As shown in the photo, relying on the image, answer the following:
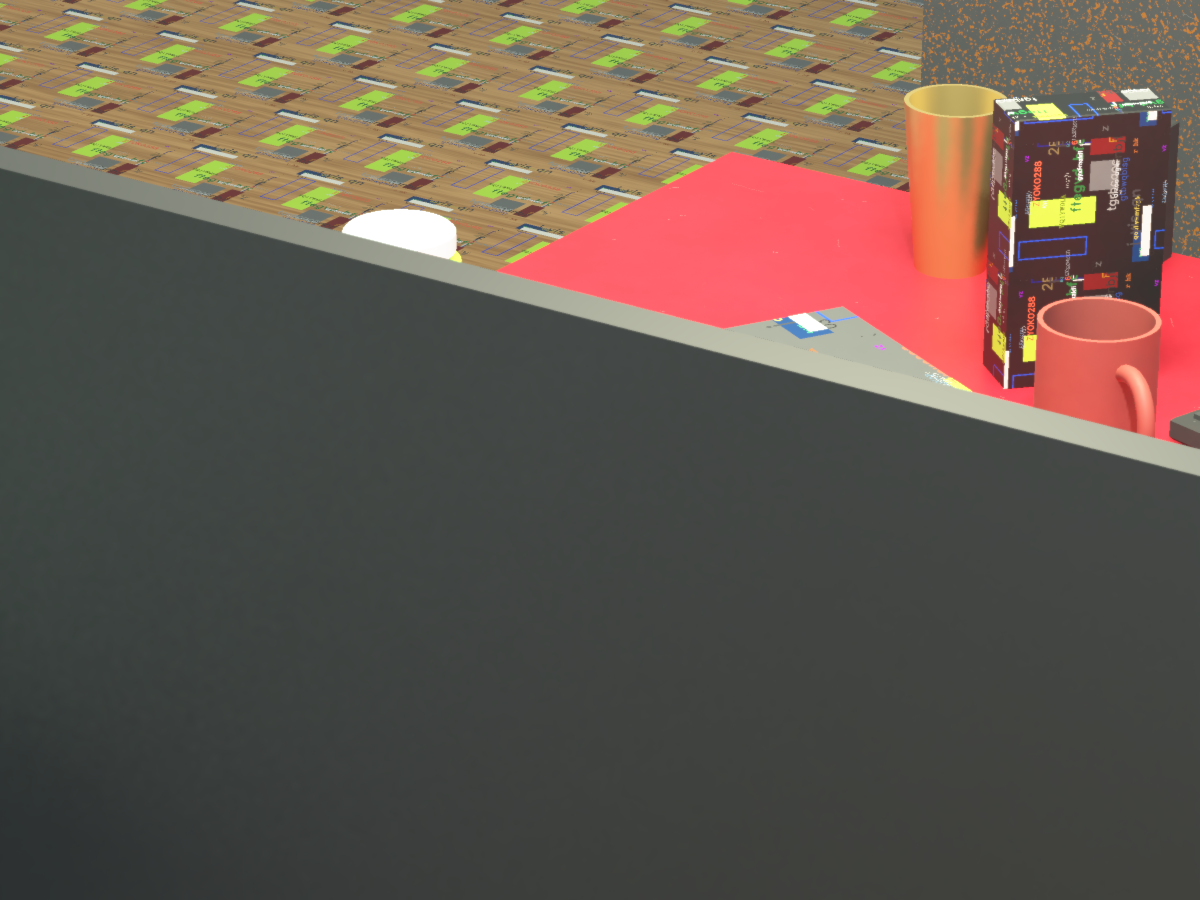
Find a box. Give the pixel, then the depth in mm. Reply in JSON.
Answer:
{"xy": [1071, 212], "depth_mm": 2619}

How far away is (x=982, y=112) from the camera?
2824 mm

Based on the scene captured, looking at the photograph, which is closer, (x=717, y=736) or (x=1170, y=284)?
(x=717, y=736)

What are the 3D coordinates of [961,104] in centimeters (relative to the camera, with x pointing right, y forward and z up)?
(22.7, 282.9, 21.7)

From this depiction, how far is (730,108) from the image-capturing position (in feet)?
18.47

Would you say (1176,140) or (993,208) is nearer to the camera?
(993,208)

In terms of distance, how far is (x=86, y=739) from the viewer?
6.024 feet

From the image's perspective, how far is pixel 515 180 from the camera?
17.661 ft

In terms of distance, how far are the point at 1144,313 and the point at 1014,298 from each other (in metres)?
0.14

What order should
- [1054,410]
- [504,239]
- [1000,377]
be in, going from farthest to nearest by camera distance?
[504,239]
[1000,377]
[1054,410]

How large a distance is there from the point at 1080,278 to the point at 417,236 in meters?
0.39

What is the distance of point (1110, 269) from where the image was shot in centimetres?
264.0

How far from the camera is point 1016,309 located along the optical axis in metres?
2.64

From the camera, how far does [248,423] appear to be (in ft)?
5.66

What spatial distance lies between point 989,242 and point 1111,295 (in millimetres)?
78

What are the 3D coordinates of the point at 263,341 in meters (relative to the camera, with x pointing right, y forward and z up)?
(-0.128, 1.707, 0.041)

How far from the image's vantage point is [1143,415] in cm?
244.3

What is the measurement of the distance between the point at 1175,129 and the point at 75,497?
1194 mm
